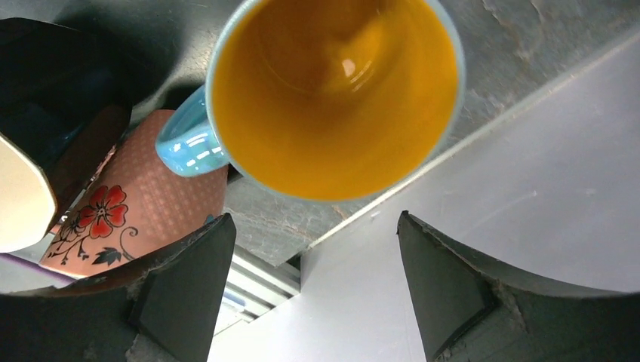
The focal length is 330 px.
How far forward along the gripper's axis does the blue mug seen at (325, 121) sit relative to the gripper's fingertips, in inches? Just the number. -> 2.5
